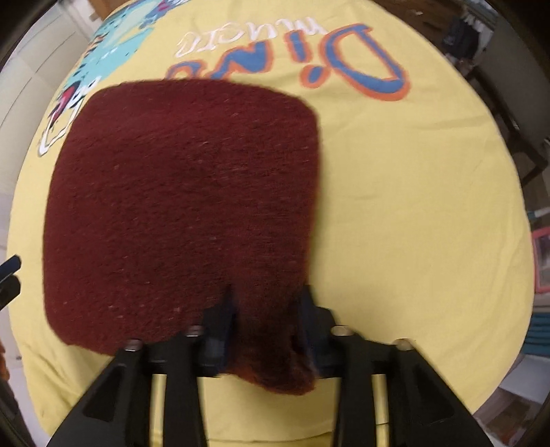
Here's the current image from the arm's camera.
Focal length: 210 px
Is the dark red knitted garment near (185, 192) nearer to the camera than pixel (341, 183), or the other way round? Answer in a sentence.
Between pixel (341, 183) and the dark red knitted garment near (185, 192), the one closer to the camera is the dark red knitted garment near (185, 192).
Give me the range from the camera to pixel (234, 271). Use inches. Answer in a sentence.
In this image, the depth of pixel (234, 271) is roughly 4.2 in.
From pixel (341, 183), how far is the yellow dinosaur bedsheet near (412, 206), in inches? Answer in a sentence.
In the real scene, pixel (341, 183) and the yellow dinosaur bedsheet near (412, 206) are separated by 2.8 in, point to point.
depth of the yellow dinosaur bedsheet near (412, 206)
Use inches. Answer in a sentence.
From where the picture was taken, the yellow dinosaur bedsheet near (412, 206) is about 6.3 in away.
Camera distance of pixel (362, 80), in inches? Answer in a sentence.
Pixel (362, 80) lies at roughly 7.2 in from the camera.
Let me know the depth of pixel (146, 282). Use inches. Answer in a sentence.
The camera's distance to pixel (146, 282) comes out to 4.1 in.
Length of the straight line joining the dark red knitted garment near (185, 192) and pixel (362, 80), in inches? Answer in a sentence.
Between the dark red knitted garment near (185, 192) and pixel (362, 80), the distance is 9.1 in.
What is the depth value of pixel (282, 239), in inches? Answer in a sentence.
Looking through the camera, pixel (282, 239) is about 4.4 in away.
